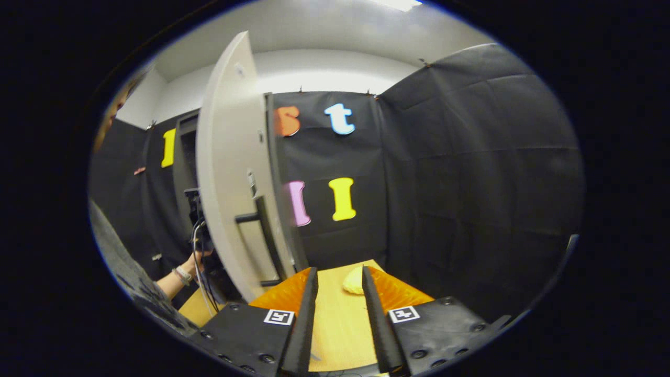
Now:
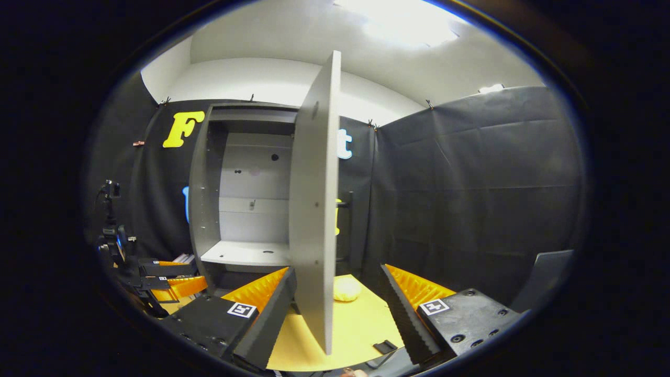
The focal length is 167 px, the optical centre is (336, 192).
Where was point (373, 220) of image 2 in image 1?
[392, 196]
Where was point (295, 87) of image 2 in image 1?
[276, 77]
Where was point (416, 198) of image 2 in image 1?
[434, 167]
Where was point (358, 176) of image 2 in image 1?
[367, 150]
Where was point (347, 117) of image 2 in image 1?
[341, 91]
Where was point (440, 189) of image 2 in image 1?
[459, 153]
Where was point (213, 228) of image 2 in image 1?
hidden
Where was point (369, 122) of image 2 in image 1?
[367, 92]
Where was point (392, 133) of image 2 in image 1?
[394, 99]
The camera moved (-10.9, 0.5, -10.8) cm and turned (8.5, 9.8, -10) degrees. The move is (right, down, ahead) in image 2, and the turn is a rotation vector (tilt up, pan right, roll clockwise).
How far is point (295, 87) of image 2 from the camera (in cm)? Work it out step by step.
Match in image 1: (276, 77)
Lens distortion: too large to triangulate
Depth by eye ≈ 112.4 cm
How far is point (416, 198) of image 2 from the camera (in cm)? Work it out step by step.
Match in image 1: (434, 167)
Lens distortion: too large to triangulate
Depth by eye ≈ 89.1 cm
